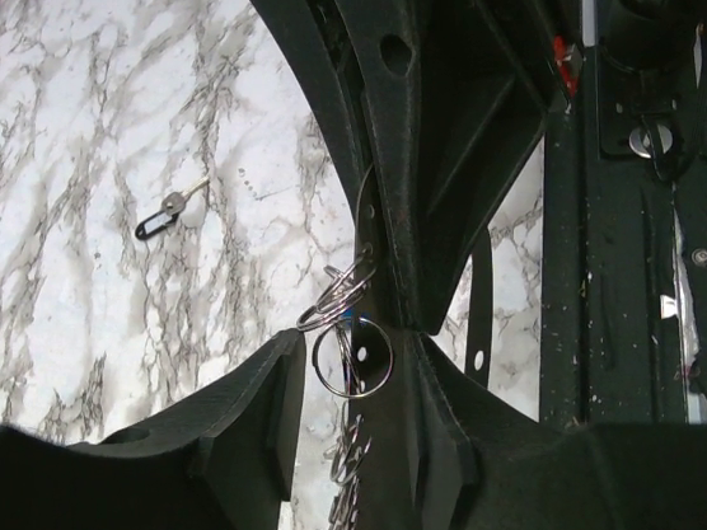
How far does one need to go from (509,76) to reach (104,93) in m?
0.563

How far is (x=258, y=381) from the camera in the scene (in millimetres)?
101

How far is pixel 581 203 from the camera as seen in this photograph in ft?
1.256

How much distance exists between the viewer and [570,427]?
0.333m

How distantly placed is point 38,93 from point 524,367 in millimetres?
628

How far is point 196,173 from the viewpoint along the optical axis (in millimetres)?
498

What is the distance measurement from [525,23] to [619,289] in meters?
0.278

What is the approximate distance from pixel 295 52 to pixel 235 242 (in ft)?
1.106

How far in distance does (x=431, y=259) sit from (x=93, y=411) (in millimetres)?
409

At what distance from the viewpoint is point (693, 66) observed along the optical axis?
0.378 m

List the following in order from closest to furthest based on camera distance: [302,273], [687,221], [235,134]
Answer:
[687,221], [302,273], [235,134]

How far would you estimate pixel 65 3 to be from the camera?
65.9cm

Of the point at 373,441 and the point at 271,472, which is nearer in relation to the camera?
the point at 271,472

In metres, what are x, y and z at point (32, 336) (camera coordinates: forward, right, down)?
(0.490, -0.311, 0.069)

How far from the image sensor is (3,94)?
24.86 inches

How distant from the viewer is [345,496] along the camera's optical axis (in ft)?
0.467

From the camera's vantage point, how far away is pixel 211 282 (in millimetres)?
450

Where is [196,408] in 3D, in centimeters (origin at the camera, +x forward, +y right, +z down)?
(8.8, -2.8, 2.5)

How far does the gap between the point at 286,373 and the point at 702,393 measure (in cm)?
31.4

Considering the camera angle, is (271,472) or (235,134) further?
(235,134)

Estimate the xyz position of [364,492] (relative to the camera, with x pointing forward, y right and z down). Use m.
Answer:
(0.143, 0.003, 0.066)

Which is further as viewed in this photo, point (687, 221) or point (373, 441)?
point (687, 221)

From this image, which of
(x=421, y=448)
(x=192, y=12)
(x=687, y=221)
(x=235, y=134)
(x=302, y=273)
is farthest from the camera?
(x=192, y=12)
